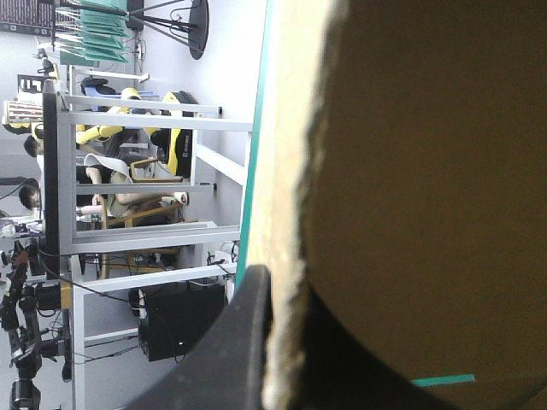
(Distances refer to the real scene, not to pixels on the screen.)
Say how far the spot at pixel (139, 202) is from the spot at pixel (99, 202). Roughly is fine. 0.3 meters.
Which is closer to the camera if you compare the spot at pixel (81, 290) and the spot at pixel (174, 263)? The spot at pixel (81, 290).
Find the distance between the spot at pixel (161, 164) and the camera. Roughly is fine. 3.6 meters.
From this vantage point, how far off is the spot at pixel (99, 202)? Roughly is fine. 3.5 meters.
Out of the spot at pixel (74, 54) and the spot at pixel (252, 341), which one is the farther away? The spot at pixel (74, 54).
